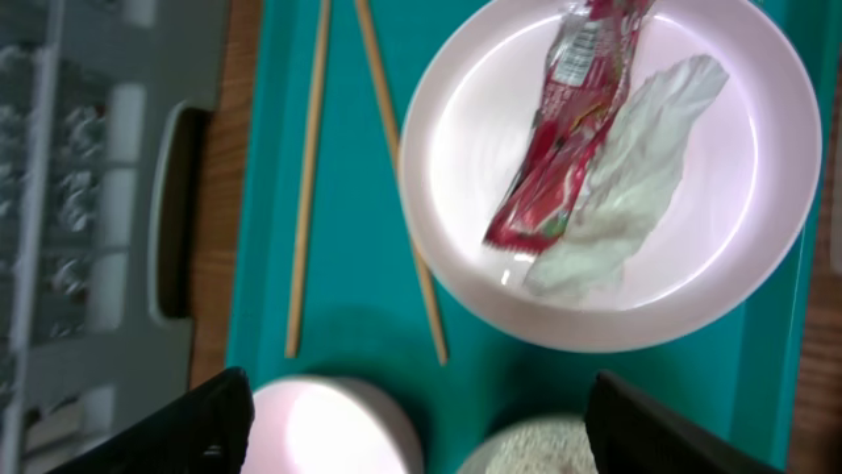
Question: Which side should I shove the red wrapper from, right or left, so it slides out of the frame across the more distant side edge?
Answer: right

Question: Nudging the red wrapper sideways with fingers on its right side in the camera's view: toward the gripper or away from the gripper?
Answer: toward the gripper

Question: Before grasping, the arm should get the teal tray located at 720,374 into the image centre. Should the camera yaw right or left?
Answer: right

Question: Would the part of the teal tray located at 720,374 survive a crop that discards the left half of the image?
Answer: yes

